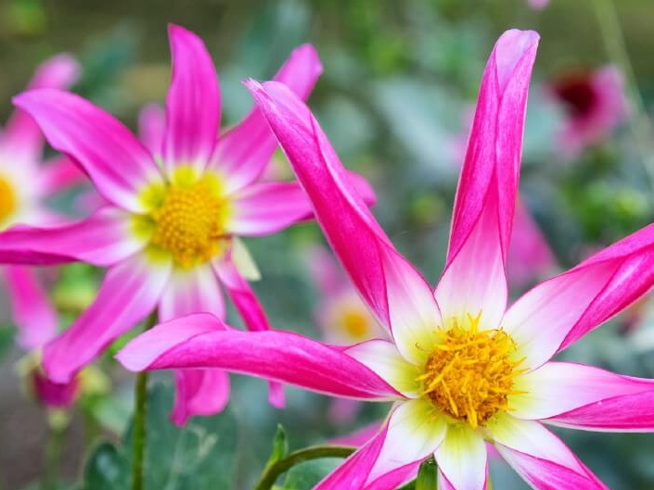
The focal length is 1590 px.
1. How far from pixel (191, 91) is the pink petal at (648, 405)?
0.113 metres.
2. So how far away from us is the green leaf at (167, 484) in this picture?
0.347 metres.
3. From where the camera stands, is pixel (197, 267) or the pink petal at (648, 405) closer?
The pink petal at (648, 405).
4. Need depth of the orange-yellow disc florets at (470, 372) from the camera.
0.297 metres.
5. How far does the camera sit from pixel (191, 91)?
0.319 metres.
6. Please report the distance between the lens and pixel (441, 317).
0.306 metres.
